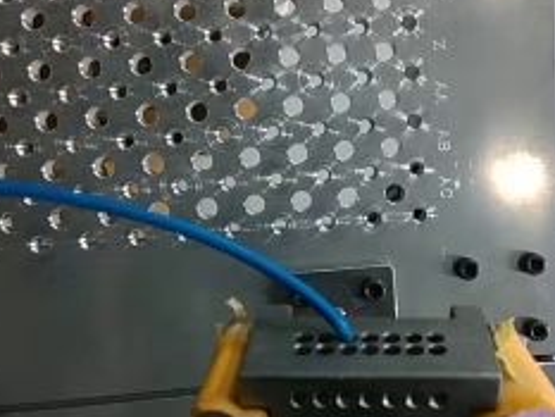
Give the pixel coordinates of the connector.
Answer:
(372, 365)

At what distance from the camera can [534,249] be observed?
1.001 ft

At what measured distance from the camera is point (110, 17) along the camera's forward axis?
30.2cm

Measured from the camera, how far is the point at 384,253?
307 millimetres

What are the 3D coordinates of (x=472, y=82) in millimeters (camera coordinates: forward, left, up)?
(300, -82, 53)

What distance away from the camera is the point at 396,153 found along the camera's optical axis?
30.4 cm

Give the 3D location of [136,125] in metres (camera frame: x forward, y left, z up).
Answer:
(0.305, 0.057, 0.034)

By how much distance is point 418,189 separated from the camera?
0.30 m

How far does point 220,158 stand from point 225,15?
5.7 cm

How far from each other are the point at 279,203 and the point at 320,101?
46 mm

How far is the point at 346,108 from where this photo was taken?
303 mm

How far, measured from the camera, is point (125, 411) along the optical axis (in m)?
0.32

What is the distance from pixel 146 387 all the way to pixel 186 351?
0.02 m

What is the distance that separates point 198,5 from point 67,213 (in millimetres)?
101

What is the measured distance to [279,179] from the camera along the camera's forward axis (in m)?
0.31
